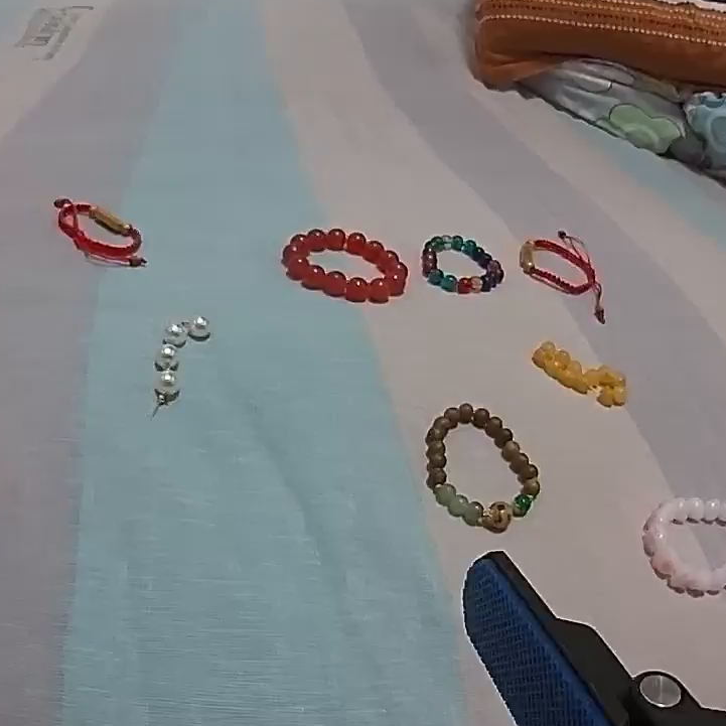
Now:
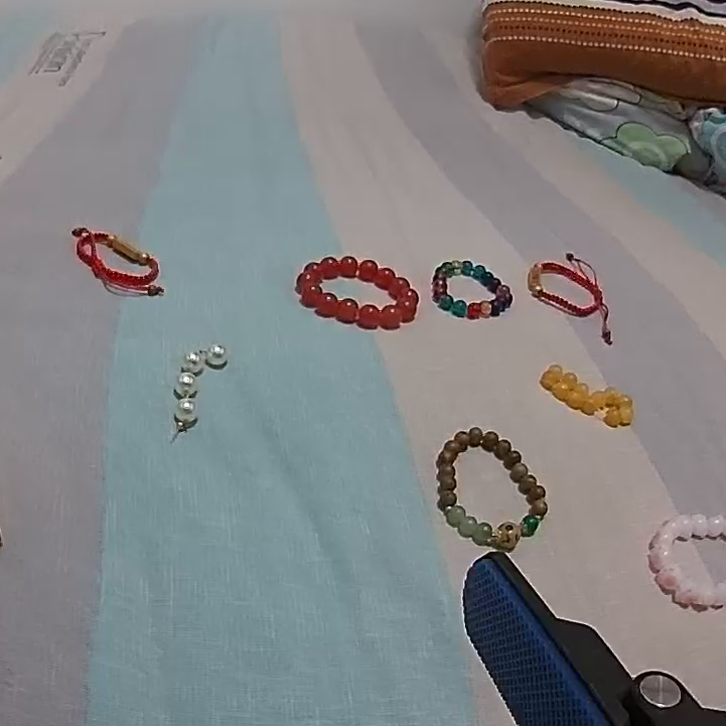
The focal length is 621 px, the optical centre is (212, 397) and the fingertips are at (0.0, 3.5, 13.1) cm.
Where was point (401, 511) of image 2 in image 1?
[388, 489]
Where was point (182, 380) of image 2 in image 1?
[164, 352]
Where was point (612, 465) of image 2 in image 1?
[606, 445]
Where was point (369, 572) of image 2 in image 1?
[353, 552]
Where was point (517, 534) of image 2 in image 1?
[509, 514]
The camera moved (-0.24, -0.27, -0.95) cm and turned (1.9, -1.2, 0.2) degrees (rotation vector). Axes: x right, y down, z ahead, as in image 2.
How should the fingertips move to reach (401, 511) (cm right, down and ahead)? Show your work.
In image 1: (388, 489)
Lens distortion: small
Without the rotation = (388, 489) rotated by (-1.9, 1.2, -0.2) degrees = (404, 510)
Shift in x = 404 - 401 = 3 px, too small to triangulate
Estimated depth: about 26.4 cm
Right of the camera: about 8.4 cm
Down from the camera: about 5.0 cm
Offset = (right, down, depth) - fingertips = (8.4, 5.0, 26.4) - (0.0, 3.5, 13.1) = (8.4, 1.5, 13.3) cm
Between the fingers? no
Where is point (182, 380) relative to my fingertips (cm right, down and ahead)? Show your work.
In image 1: (164, 352)
Lens distortion: small
Without the rotation = (164, 352) rotated by (-1.9, 1.2, -0.2) degrees = (177, 373)
Shift in y = 373 - 380 = -7 px, too small to triangulate
Estimated depth: about 31.9 cm
Right of the camera = (x - centre x) * depth / focal length = (182 - 212) * 31.9 / 621 = -1.5 cm
Down from the camera = (y - centre y) * depth / focal length = (380 - 397) * 31.9 / 621 = -0.9 cm
Offset = (right, down, depth) - fingertips = (-1.5, -0.9, 31.9) - (0.0, 3.5, 13.1) = (-1.5, -4.4, 18.8) cm
Between the fingers? no
